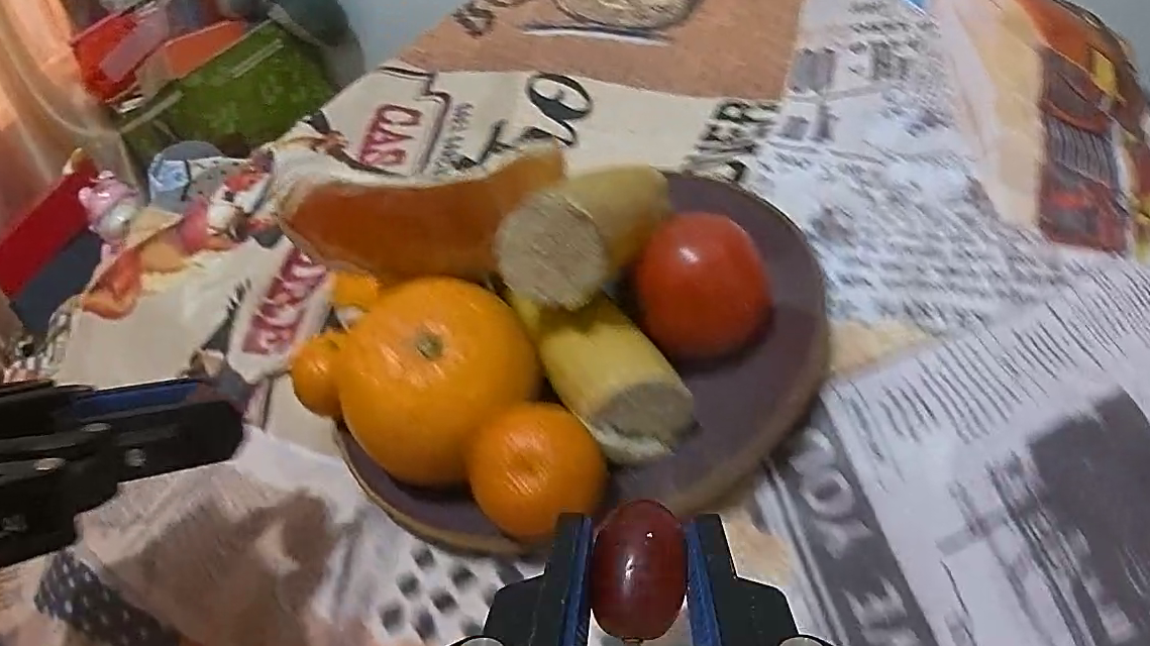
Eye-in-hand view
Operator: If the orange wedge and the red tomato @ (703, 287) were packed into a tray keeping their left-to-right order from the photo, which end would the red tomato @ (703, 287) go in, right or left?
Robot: right
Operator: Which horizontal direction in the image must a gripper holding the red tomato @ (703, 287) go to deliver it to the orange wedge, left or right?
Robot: left
